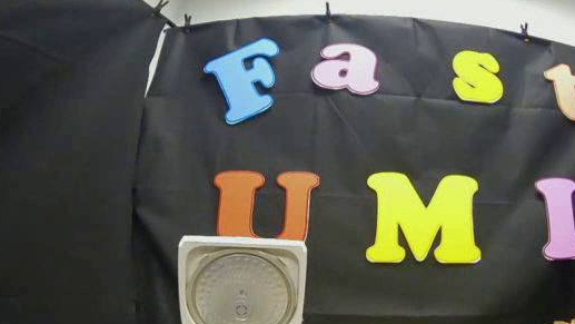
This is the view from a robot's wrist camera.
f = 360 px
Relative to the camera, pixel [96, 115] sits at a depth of 36 inches.
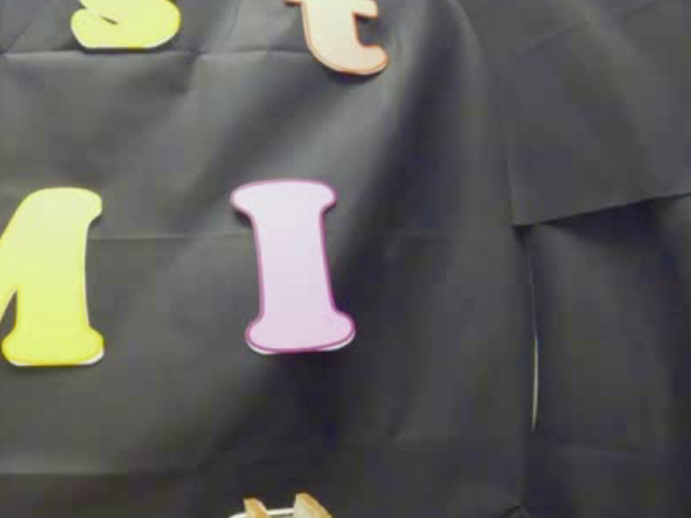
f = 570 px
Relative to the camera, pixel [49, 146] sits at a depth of 30 inches.
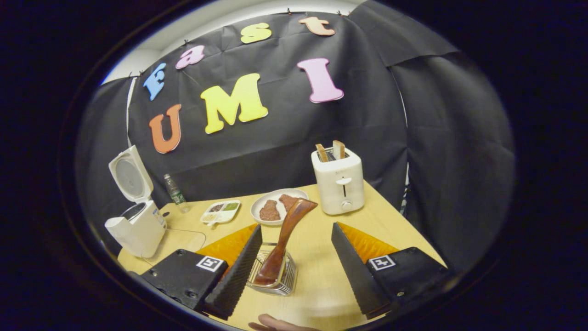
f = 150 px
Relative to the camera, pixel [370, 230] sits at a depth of 12 inches.
